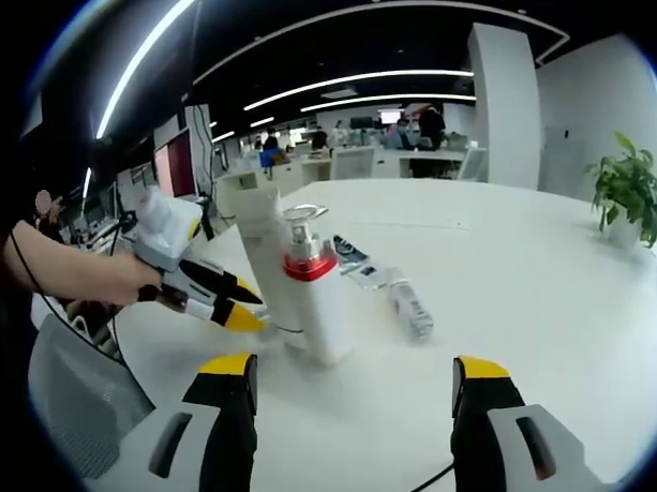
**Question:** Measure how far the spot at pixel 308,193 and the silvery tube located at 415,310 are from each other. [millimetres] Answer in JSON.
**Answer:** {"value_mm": 831}

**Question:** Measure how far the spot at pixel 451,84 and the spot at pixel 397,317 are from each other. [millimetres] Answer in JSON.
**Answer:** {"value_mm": 5713}

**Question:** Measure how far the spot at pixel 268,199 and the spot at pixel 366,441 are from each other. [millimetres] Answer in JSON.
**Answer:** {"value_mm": 225}

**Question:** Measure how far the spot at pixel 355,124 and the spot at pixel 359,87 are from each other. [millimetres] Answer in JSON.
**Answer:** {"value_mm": 981}

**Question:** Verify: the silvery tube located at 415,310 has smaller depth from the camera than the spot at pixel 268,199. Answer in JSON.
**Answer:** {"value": false}

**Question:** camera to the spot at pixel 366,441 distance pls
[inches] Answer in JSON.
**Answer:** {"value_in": 5.5}

